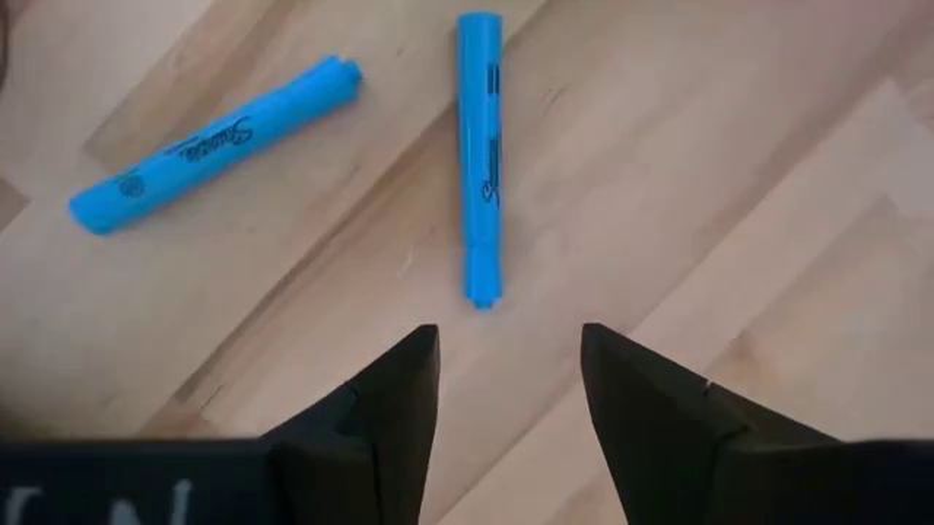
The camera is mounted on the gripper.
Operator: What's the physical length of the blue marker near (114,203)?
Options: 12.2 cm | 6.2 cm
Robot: 12.2 cm
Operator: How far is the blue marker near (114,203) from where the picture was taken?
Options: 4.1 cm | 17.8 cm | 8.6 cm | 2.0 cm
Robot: 17.8 cm
